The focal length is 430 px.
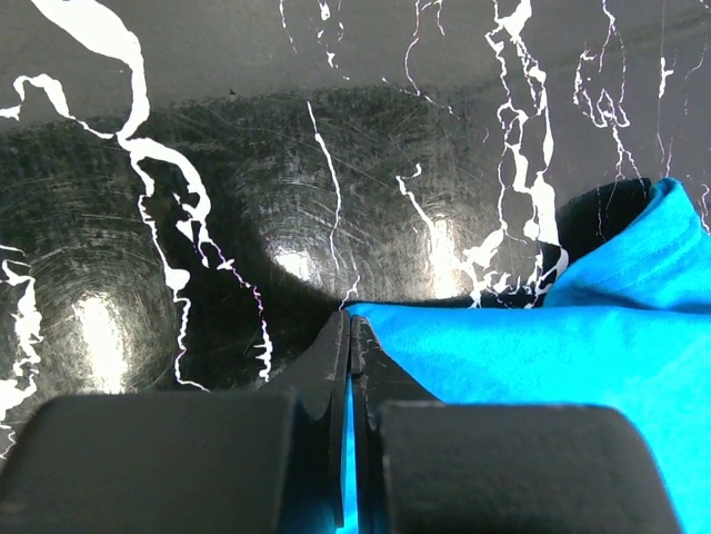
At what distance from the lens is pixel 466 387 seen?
0.15 metres

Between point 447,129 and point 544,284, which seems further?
point 544,284

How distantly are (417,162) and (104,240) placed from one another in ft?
0.33

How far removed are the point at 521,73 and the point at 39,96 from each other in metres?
0.15

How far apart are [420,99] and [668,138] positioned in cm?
12.7

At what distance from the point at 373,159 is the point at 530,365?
0.09m

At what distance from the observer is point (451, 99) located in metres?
0.15

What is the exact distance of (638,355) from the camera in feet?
0.53

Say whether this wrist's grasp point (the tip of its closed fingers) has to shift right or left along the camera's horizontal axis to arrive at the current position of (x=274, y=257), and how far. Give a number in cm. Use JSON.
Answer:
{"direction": "left", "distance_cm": 2.5}

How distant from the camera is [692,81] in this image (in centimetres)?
19.2

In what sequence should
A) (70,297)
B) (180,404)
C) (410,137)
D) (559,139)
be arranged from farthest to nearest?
(559,139) > (410,137) > (70,297) > (180,404)

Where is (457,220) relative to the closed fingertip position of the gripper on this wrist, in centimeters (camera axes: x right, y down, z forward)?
(3.9, -3.8, 1.3)

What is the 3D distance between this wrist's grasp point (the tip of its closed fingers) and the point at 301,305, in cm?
1.9

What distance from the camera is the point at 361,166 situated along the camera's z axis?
0.476 feet

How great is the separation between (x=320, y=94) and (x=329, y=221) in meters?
0.04

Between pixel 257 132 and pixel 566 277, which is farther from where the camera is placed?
pixel 566 277

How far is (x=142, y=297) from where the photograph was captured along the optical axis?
12.8 centimetres

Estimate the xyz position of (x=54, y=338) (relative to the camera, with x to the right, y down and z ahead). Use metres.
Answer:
(-0.086, 0.019, 0.122)

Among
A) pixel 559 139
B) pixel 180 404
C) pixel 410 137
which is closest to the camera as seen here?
pixel 180 404

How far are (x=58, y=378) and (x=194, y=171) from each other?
0.07 m

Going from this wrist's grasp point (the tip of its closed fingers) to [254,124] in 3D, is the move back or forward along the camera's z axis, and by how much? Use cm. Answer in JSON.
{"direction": "back", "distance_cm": 1.9}

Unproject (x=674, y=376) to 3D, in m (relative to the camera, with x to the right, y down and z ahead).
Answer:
(0.120, 0.040, 0.161)

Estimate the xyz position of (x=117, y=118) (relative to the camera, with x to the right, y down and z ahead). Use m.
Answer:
(-0.066, -0.042, 0.117)

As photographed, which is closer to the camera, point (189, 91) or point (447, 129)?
point (189, 91)

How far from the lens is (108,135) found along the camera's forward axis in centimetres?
11.8

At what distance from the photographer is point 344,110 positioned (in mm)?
139

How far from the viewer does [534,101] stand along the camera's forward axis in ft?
0.54
